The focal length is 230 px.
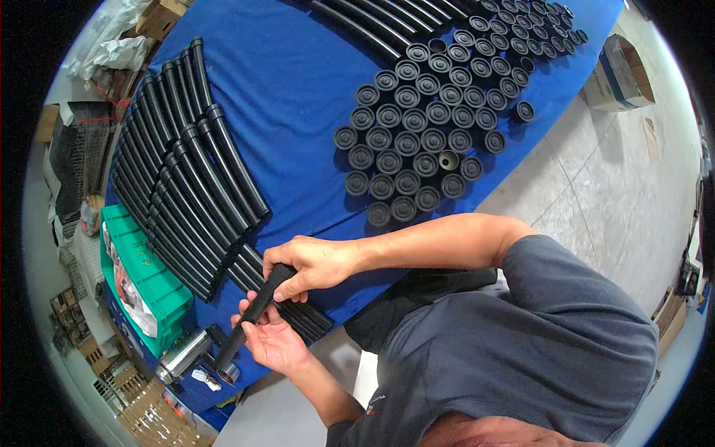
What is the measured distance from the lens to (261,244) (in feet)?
1.247

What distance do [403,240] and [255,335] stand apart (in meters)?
0.248

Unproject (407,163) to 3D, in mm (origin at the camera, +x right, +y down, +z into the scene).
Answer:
(51, -87, 303)

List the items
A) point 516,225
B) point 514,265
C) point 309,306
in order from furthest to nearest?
point 309,306 > point 516,225 > point 514,265

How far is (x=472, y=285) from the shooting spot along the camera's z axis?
0.417 metres

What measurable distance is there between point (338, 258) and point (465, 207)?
0.678 feet

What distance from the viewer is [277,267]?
279mm

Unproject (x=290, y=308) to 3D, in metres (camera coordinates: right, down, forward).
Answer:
(-0.148, 0.152, 0.384)

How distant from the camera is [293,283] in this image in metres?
0.270

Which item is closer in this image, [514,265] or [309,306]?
[514,265]

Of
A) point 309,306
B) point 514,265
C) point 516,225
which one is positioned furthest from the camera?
point 309,306

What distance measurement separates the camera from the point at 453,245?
285 millimetres

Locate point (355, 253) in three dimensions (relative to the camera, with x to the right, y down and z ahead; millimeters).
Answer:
(-19, 34, 285)

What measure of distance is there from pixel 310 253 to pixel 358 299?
16.4 cm

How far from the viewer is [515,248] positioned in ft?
0.791

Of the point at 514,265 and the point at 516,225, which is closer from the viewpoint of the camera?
the point at 514,265

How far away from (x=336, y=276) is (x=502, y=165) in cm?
30.3

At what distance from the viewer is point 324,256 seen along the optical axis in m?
0.275

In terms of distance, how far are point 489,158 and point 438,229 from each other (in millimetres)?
144

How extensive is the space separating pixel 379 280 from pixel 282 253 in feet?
0.584

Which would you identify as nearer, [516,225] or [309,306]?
[516,225]

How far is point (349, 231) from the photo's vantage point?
0.366 m

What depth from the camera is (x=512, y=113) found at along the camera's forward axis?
28.1 centimetres
